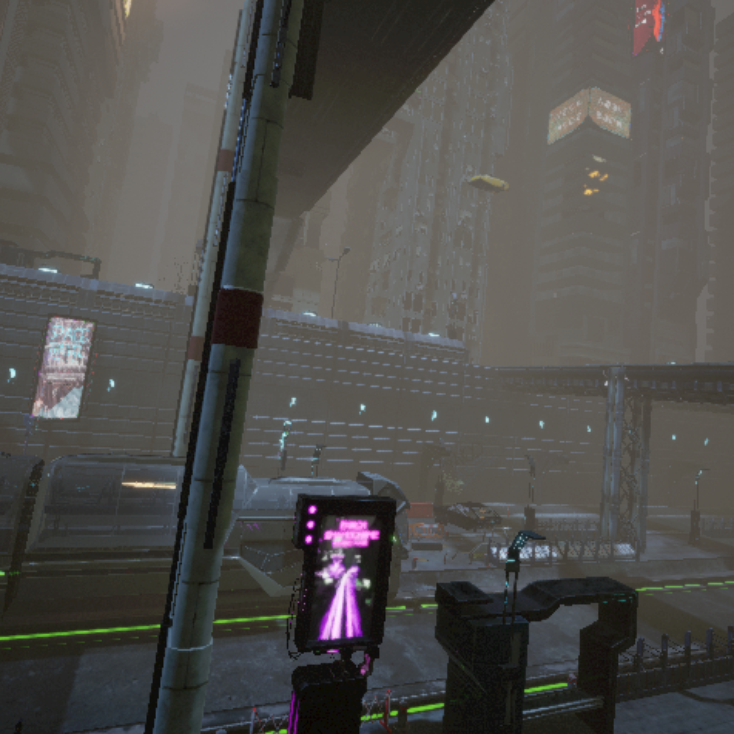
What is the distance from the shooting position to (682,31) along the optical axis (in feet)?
226

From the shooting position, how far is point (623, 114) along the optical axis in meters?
71.6

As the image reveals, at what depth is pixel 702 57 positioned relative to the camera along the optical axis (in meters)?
69.9

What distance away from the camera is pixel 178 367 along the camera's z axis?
3492cm

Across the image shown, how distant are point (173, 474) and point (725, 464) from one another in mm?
61007

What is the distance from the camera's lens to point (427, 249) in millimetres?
58072

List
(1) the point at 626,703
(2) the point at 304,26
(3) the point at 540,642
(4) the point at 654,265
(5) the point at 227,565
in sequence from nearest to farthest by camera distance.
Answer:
1. (2) the point at 304,26
2. (1) the point at 626,703
3. (5) the point at 227,565
4. (3) the point at 540,642
5. (4) the point at 654,265

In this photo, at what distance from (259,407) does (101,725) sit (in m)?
23.8

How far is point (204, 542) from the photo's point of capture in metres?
9.18

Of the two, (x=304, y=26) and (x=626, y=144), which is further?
(x=626, y=144)

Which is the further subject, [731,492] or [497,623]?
[731,492]

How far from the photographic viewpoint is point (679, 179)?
2652 inches

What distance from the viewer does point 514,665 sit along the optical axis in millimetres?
12094

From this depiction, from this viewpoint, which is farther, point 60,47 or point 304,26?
point 60,47

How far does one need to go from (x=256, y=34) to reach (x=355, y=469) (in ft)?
108

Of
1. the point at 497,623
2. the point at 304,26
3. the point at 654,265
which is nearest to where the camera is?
the point at 304,26

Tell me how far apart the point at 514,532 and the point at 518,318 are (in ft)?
158

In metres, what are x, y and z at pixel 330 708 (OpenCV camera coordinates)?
(-0.75, 7.31, 11.22)

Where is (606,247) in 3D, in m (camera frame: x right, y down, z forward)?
(35.31, -17.72, 69.93)

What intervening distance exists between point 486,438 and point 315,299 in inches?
1041

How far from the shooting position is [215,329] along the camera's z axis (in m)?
9.58

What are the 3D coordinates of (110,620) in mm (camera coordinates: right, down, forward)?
(-9051, 8904, 18580)

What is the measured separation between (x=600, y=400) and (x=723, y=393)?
23.5m
